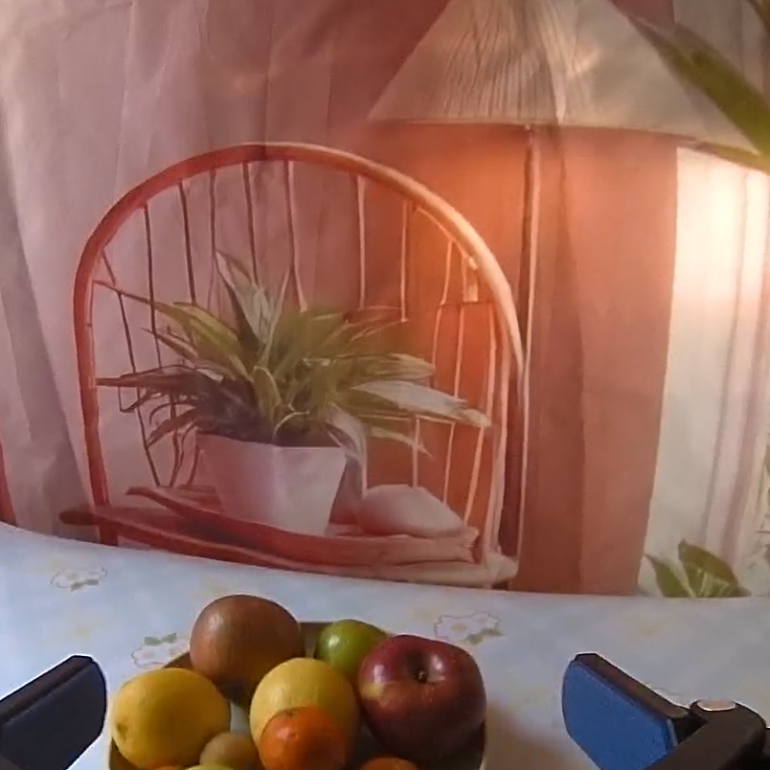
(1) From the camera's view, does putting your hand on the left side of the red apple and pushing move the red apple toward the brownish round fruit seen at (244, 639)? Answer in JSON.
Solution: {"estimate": "no"}
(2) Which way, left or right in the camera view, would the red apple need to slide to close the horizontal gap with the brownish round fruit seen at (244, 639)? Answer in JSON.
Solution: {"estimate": "left"}
